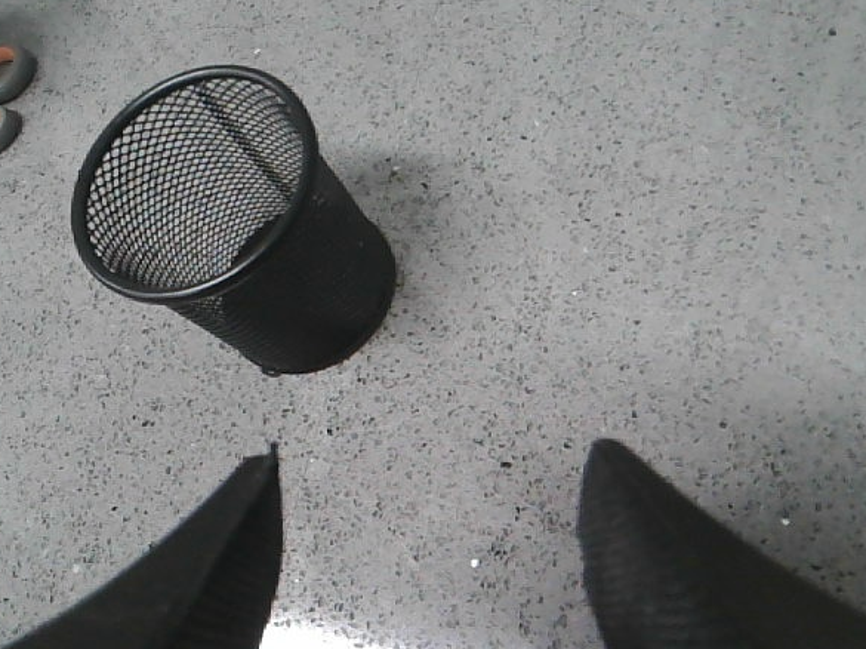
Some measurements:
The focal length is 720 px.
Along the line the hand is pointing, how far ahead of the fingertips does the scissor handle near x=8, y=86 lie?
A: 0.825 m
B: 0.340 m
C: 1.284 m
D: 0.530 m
B
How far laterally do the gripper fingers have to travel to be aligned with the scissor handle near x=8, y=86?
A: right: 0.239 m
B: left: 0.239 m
B
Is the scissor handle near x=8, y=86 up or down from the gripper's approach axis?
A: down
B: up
B
